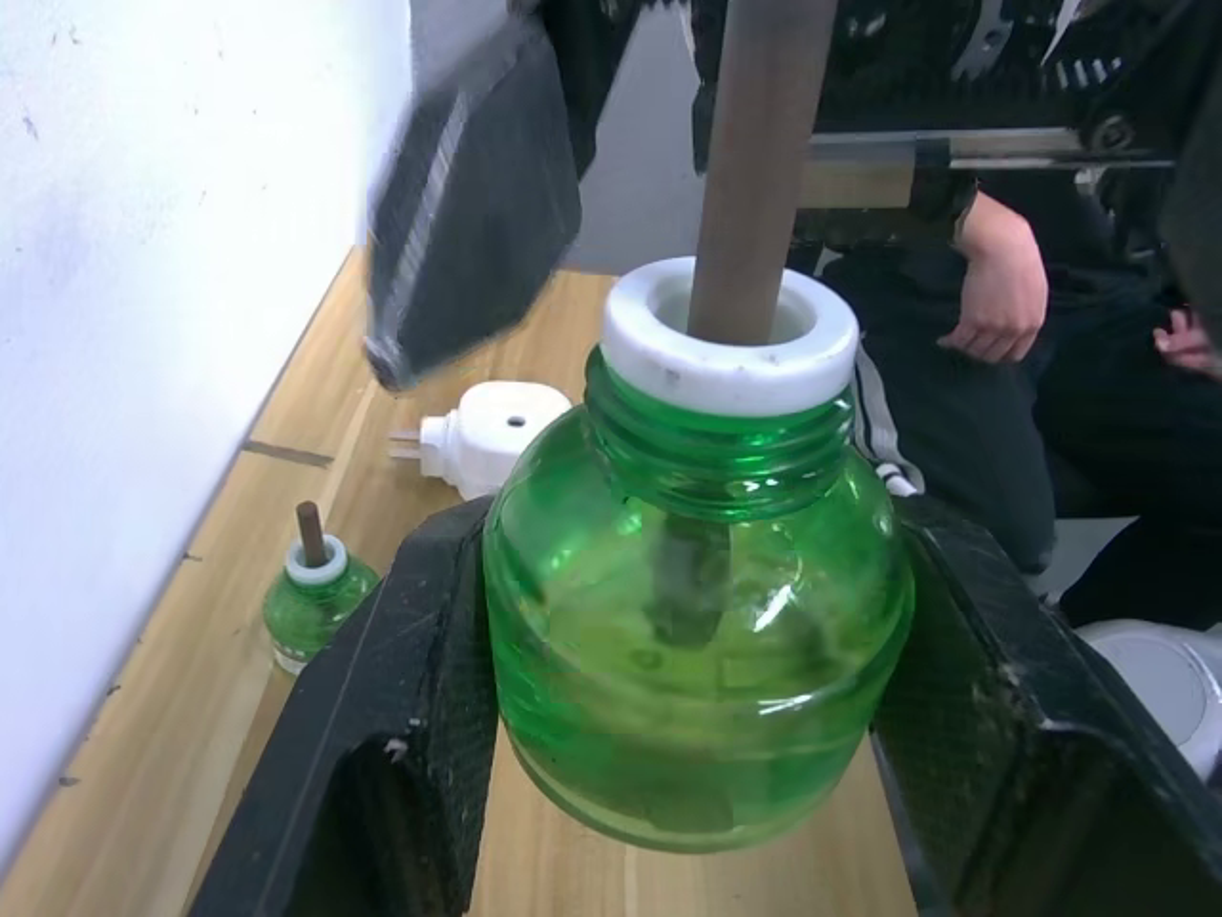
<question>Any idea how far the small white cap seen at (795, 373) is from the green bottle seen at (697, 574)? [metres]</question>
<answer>0.019</answer>
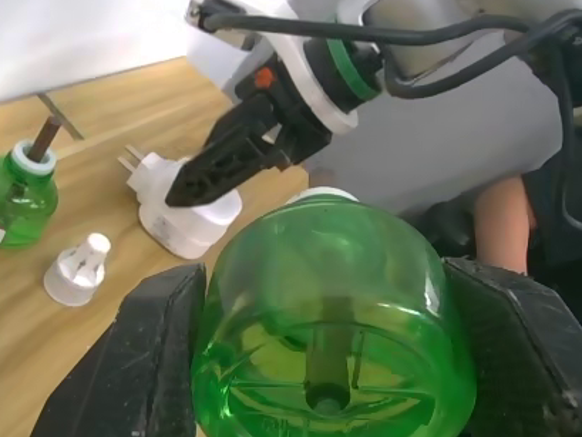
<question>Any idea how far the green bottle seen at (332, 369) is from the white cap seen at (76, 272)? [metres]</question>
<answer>0.245</answer>
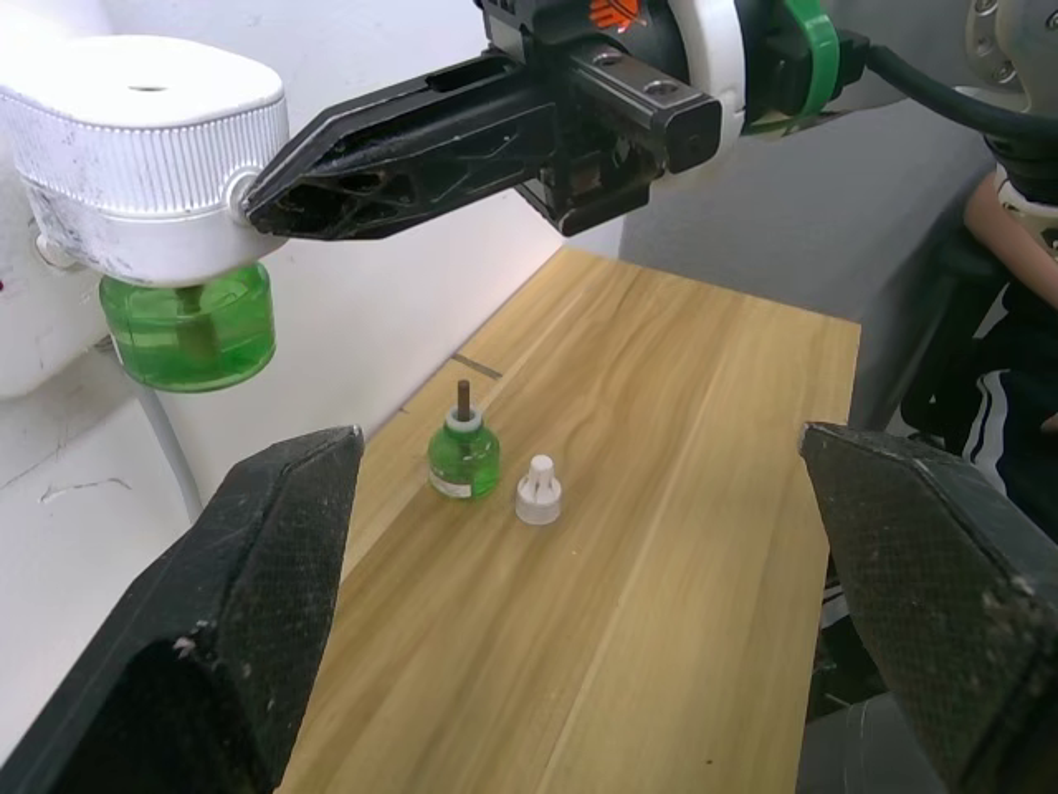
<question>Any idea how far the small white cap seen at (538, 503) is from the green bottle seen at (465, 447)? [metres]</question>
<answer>0.054</answer>
